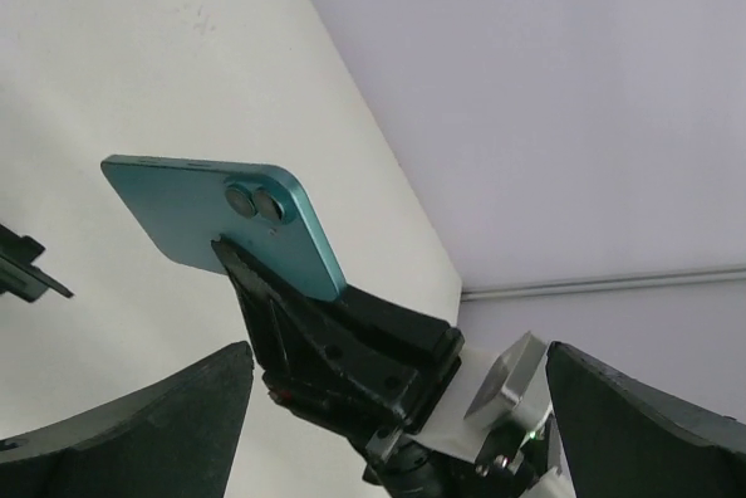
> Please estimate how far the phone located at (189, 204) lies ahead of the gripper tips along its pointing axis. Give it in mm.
97
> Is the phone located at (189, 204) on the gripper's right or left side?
left
